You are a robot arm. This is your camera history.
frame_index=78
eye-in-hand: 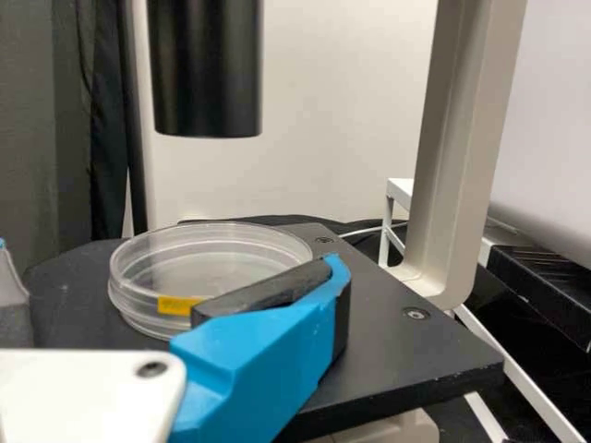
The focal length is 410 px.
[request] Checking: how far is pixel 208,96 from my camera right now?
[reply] Along the camera's viewing axis, pixel 208,96 is 14.7 centimeters out.
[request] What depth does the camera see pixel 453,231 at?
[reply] The z-distance from the camera to pixel 453,231 is 22.4 centimeters.
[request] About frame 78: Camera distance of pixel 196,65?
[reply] In camera coordinates, pixel 196,65 has a depth of 14.3 centimeters.
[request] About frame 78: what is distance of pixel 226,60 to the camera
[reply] Seen from the camera, pixel 226,60 lies at a depth of 14.4 centimeters.
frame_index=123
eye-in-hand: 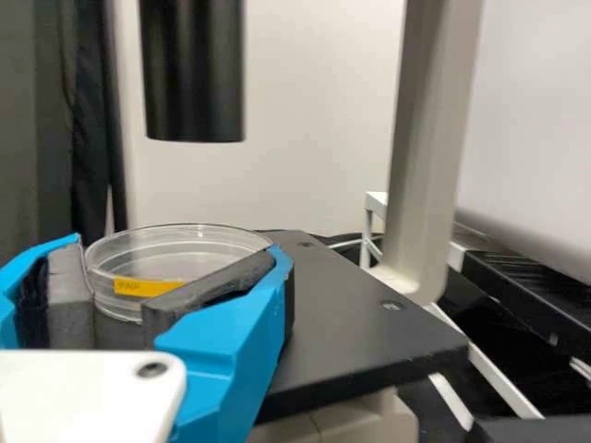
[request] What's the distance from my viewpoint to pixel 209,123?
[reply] Pixel 209,123 sits 16.5 centimeters from the camera.
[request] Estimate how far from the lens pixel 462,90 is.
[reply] The z-distance from the camera to pixel 462,90 is 23.0 centimeters.
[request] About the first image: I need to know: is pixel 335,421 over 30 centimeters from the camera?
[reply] No
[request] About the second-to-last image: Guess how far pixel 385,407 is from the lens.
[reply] From where the picture was taken, pixel 385,407 is about 14.6 centimeters away.
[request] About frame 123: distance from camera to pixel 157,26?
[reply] The image puts pixel 157,26 at a depth of 15.7 centimeters.
